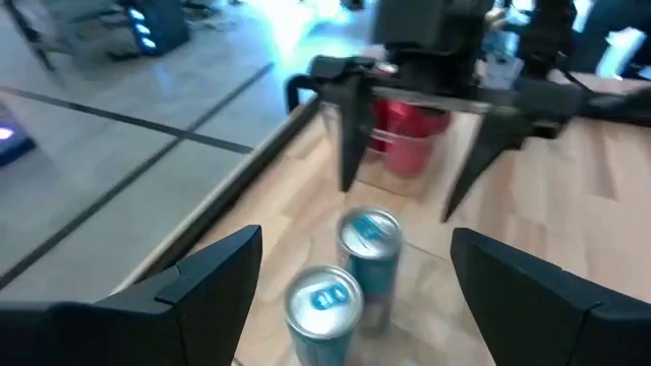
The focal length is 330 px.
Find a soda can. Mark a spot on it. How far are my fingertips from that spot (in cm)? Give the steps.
Where the fingertips would meet: pixel (359, 243), depth: about 11.0 cm
Soda can: pixel (323, 299), depth: about 21.9 cm
Ahead = object depth - fingertip depth = 21.9 - 11.0 = 10.9 cm
Right of the fingertips: about -1.3 cm
Down from the fingertips: about 5.6 cm
Total distance = sqrt(ahead^2 + right^2 + down^2) = sqrt(10.9^2 + (-1.3)^2 + 5.6^2) = 12.3 cm
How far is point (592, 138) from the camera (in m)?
0.545
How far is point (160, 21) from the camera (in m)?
3.043
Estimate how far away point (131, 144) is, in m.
2.119
